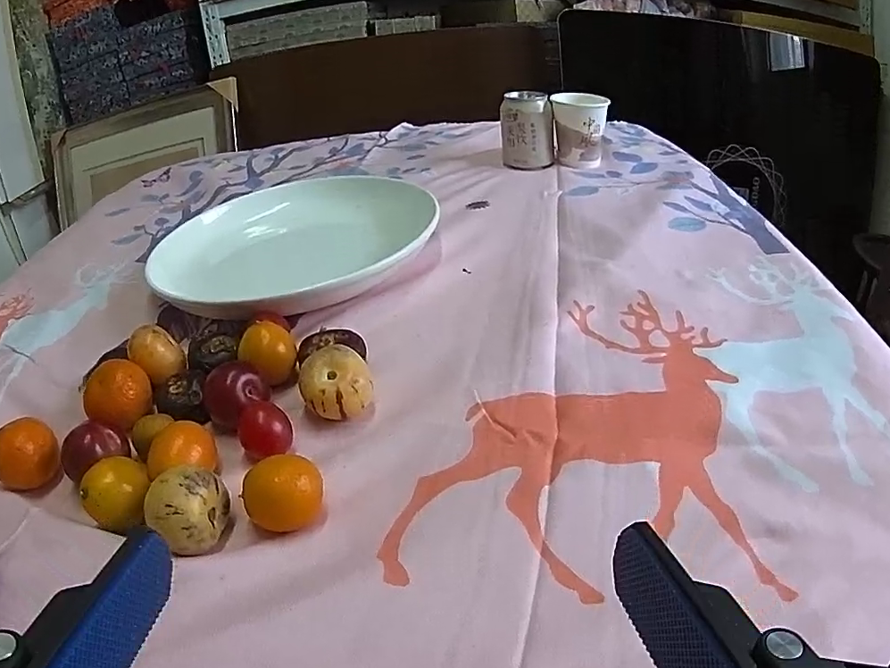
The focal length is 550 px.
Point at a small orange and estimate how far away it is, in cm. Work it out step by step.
Pixel: (280, 489)
Edge pixels: (282, 455), (282, 532)
Apparent size = 532 - 455 = 77 px
Actual size ~ 3.4 cm
Depth = focal length * actual size / apparent size = 550 * 3.4 / 77 = 24.3 cm
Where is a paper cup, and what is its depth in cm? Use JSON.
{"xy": [578, 114], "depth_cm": 55.8}
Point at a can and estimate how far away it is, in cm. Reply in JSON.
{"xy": [528, 143], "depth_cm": 59.8}
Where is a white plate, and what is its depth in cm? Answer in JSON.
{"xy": [295, 247], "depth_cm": 48.2}
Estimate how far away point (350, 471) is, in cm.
26.5
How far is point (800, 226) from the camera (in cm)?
117.4
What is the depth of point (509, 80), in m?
1.225
